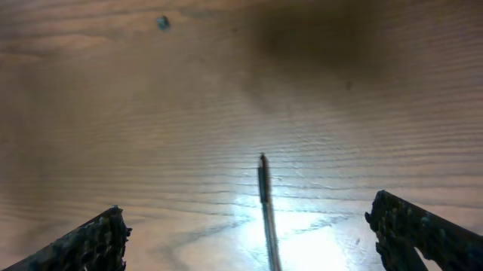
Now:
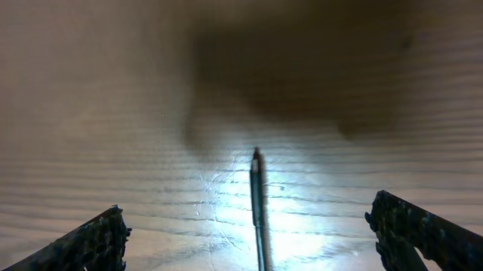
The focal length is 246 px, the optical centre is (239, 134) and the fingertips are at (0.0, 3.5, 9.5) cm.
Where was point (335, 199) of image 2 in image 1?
[315, 186]
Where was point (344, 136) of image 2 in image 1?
[318, 143]
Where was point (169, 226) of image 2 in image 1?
[205, 209]
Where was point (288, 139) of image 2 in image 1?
[282, 146]
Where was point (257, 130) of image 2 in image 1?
[262, 141]
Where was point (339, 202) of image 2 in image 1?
[318, 188]
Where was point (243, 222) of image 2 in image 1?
[255, 204]
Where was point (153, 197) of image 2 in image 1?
[194, 188]
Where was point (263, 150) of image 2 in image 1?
[266, 154]
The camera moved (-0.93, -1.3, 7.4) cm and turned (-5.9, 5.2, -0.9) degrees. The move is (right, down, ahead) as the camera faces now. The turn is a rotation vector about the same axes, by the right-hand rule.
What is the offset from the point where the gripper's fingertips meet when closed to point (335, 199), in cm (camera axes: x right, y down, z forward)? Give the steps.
Match in image 1: (315, 186)
Lens distortion: small
Without the rotation = (315, 186) rotated by (5.9, -5.2, 0.9) degrees = (290, 160)
Shift in x = 290 - 335 = -45 px
Pixels from centre = 290 - 239 = 51 px
Depth = (focal length * move right - pixels from centre * move ahead) / shift = (246 * (-0.93) - 51 * 7.4) / (-45) = (-228.78 - 377.4) / (-45) = -606.18 / (-45) = 13.5 cm
Right of the camera = (x - centre x) * depth / focal length = (335 - 239) * 13.5 / 246 = 5.3 cm
Down from the camera = (y - centre y) * depth / focal length = (199 - 134) * 13.5 / 246 = 3.6 cm
From the fingertips = (right, down, depth) - fingertips = (5.3, 3.6, 13.5) - (0.0, 3.5, 9.5) = (5.3, 0.1, 4.0) cm
If I closed now, would that point be between the fingertips? no
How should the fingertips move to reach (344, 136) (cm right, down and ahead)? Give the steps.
Match in image 1: (318, 143)
Lens distortion: small
Without the rotation = (318, 143) rotated by (5.9, -5.2, 0.9) degrees = (294, 119)
Shift in x = 294 - 344 = -50 px
Pixels from centre = 294 - 239 = 55 px
Depth = (focal length * move right - pixels from centre * move ahead) / shift = (246 * (-0.93) - 55 * 7.4) / (-50) = (-228.78 - 407) / (-50) = -635.78 / (-50) = 12.7 cm
Right of the camera = (x - centre x) * depth / focal length = (344 - 239) * 12.7 / 246 = 5.4 cm
Down from the camera = (y - centre y) * depth / focal length = (136 - 134) * 12.7 / 246 = 0.1 cm
From the fingertips = (right, down, depth) - fingertips = (5.4, 0.1, 12.7) - (0.0, 3.5, 9.5) = (5.4, -3.4, 3.2) cm
If I closed now, would that point be between the fingertips? no
